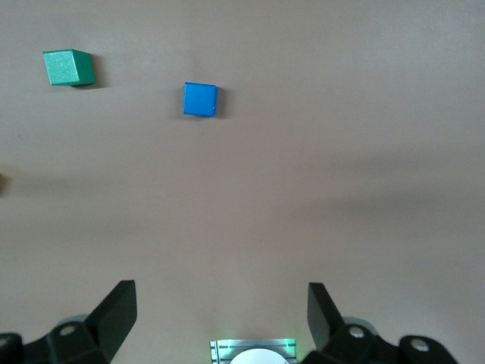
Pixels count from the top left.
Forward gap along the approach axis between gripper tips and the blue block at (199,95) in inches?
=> 12.5
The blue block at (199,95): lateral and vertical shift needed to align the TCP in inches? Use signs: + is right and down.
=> [-2.2, -6.4]
